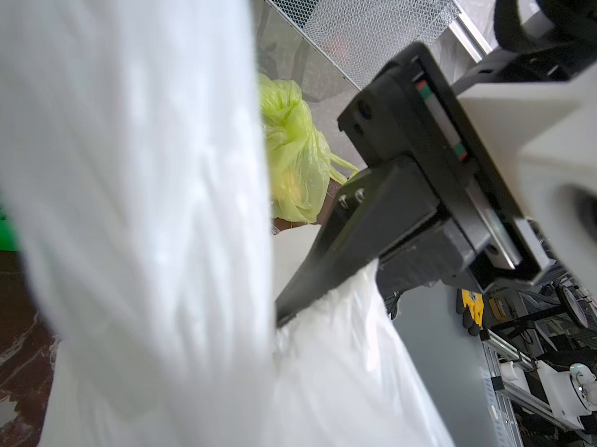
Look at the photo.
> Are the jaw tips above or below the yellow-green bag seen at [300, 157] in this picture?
Below.
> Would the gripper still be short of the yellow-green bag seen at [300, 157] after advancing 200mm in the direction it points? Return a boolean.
True
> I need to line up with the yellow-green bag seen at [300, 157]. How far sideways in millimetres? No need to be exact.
Left by 16mm.
